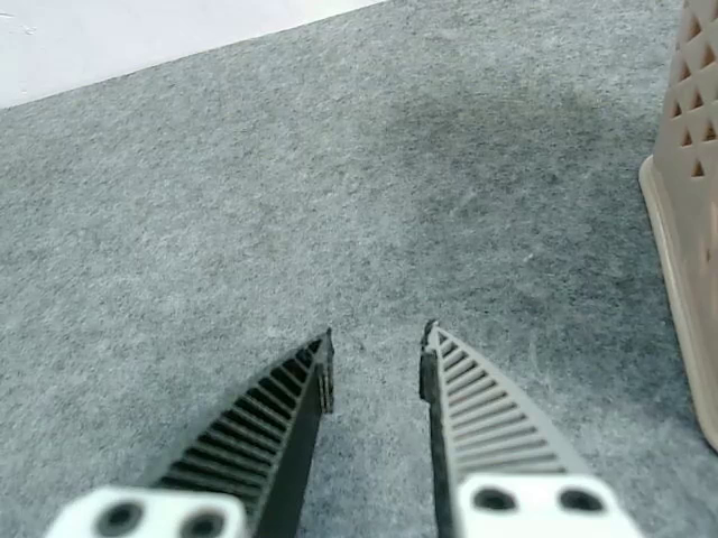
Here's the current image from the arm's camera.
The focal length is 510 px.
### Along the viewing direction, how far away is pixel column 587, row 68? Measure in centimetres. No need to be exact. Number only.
28

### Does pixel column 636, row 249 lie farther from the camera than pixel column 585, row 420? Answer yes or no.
yes

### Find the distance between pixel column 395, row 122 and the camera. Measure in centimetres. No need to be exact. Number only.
30

